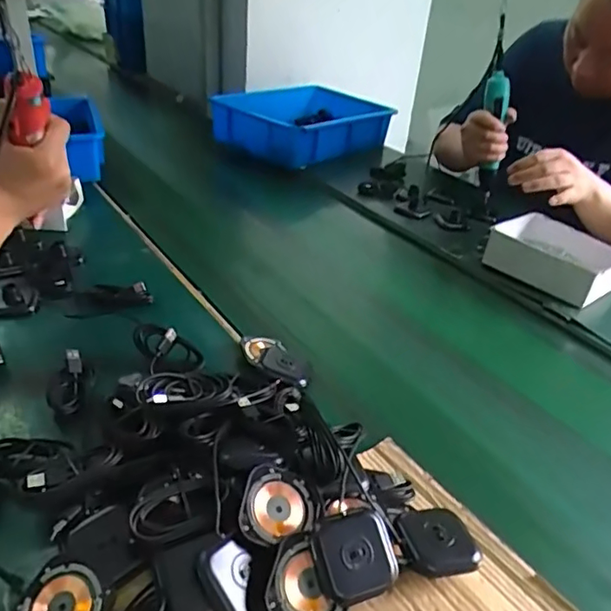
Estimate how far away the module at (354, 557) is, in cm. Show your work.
Endpoints: (338, 516), (365, 600)
Physical span: about 6.4 cm
Apparent span = sqrt((365 - 338)^2 + (600 - 516)^2) = 88 px
Focal length: about 550 px
Distance = focal length * physical span / apparent span = 550 * 6.4 / 88 = 40.0 cm
